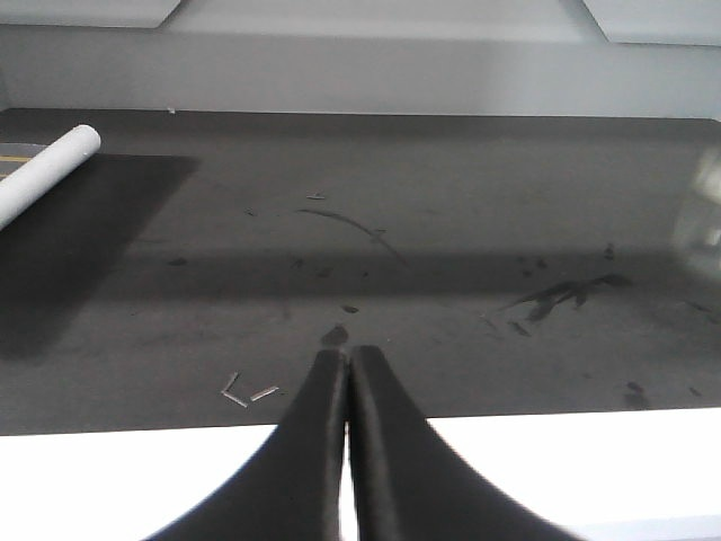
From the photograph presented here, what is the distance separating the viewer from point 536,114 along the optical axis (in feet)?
3.30

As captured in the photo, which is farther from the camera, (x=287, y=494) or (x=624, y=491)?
(x=624, y=491)

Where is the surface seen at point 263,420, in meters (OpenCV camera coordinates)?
(-0.050, 0.102, 0.327)

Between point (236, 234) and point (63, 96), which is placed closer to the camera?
point (236, 234)

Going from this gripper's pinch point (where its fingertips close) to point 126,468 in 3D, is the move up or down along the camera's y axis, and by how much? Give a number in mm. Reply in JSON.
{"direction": "down", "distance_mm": 77}

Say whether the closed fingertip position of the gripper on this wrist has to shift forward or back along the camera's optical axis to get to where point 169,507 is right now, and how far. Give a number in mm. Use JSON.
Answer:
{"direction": "forward", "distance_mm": 133}

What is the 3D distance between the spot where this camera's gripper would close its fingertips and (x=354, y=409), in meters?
0.03

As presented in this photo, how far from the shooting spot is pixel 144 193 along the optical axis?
0.62m

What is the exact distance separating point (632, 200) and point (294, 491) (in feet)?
2.25

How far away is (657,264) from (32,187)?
60.6 centimetres

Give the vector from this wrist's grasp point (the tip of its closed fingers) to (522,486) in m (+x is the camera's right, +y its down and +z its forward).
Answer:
(0.083, 0.085, 0.148)

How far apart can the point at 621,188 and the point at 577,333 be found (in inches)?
13.88

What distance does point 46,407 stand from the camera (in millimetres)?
330

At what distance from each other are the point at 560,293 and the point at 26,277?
438 millimetres

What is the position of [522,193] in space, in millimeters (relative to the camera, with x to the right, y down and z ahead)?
(208, -64, 667)

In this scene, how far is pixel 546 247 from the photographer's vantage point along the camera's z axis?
0.54m

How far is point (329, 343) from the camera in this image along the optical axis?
0.39m

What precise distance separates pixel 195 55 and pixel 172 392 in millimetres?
708

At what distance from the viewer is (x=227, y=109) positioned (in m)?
0.96

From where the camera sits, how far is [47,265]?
47.4cm

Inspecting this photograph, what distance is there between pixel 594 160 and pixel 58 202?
2.247 ft

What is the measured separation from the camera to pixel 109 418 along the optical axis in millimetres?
324

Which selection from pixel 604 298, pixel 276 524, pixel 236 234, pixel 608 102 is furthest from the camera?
pixel 608 102

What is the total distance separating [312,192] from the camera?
64.7 centimetres

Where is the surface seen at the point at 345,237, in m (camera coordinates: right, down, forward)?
(-0.003, -0.009, 0.543)

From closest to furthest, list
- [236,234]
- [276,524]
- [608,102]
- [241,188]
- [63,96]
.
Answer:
[276,524]
[236,234]
[241,188]
[63,96]
[608,102]

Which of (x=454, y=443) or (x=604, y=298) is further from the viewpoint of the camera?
(x=604, y=298)
